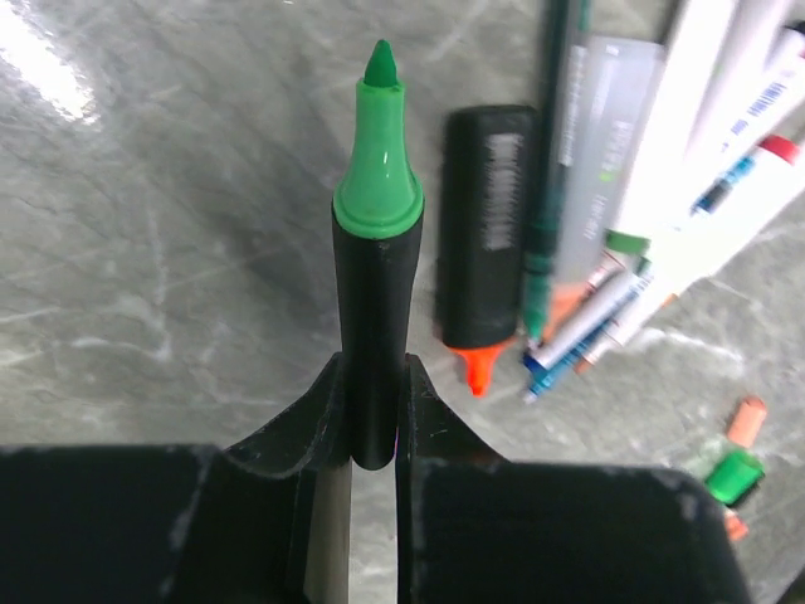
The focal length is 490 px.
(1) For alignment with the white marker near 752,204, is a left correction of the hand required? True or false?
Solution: false
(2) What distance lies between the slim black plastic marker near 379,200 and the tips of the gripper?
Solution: approx. 0.080 metres
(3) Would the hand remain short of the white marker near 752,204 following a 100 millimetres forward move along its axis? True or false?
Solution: false
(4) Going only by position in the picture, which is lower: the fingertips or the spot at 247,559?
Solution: the spot at 247,559
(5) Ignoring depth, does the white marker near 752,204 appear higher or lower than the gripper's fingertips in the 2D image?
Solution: higher
